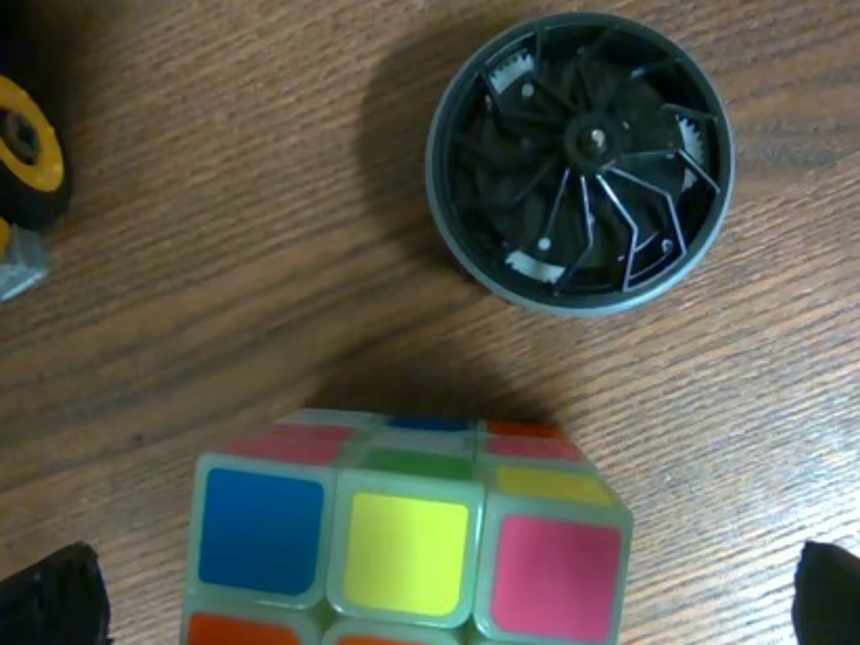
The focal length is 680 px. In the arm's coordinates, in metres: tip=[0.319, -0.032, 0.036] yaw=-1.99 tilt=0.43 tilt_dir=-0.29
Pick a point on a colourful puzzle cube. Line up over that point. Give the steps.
Colourful puzzle cube: pixel (408, 483)
Spot straight below the gripper: (430, 584)
Gap right in the image ≈ -0.003 m
Gap up in the image ≈ 0.016 m
Image right, in the arm's axes = (cos(yaw), sin(yaw)) = (cos(-1.99), sin(-1.99)) = (-0.407, -0.913)
Image up, in the arm's axes = (-sin(yaw), cos(yaw)) = (0.913, -0.407)
Move = gap right * image right + gap up * image up = -0.003 * (-0.407, -0.913) + 0.016 * (0.913, -0.407) = (0.016, -0.004) m
New position = tip + move = (0.319, -0.032) + (0.016, -0.004) = (0.335, -0.036) m
Distance to move = sqrt(0.016^2 + (-0.004)^2) = 0.016 m
Already lined up (within 0.02 m)? 0.016 < 0.02, so yes
